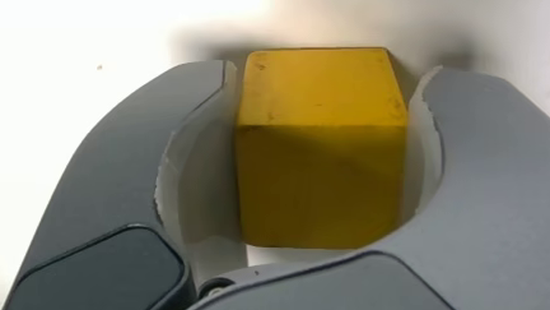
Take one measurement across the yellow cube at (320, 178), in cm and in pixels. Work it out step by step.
True span ~ 5.5 cm
Edge pixels: (320, 49), (320, 248)
Span in pixels = 248 - 49 = 199 px
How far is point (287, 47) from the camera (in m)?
0.151
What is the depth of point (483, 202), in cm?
6.9
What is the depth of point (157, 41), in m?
0.157
